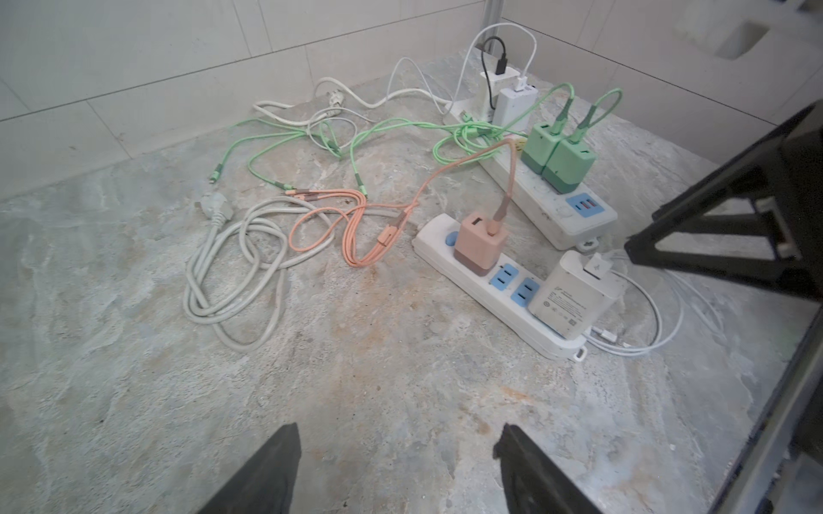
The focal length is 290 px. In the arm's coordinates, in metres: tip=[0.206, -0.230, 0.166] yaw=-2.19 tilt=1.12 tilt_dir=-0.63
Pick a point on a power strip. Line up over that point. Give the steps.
Power strip: at (504, 291)
Going straight down, the gripper lands at: (396, 474)
Gap right in the image ≈ 0.105 m
Gap up in the image ≈ 0.137 m
Image right, in the arm's axes = (cos(yaw), sin(yaw)) = (cos(-2.19), sin(-2.19)) = (-0.580, -0.814)
Image up, in the arm's axes = (-sin(yaw), cos(yaw)) = (0.814, -0.580)
Move = gap right × image right + gap up × image up = 0.105 × (-0.580, -0.814) + 0.137 × (0.814, -0.580) = (0.051, -0.165) m
New position = tip + move = (0.206, -0.230) + (0.051, -0.165) = (0.257, -0.395) m
Distance to move = √(0.051² + (-0.165)²) = 0.173 m
Lined up before the move (within 0.02 m)? 0.173 ≥ 0.02, so no
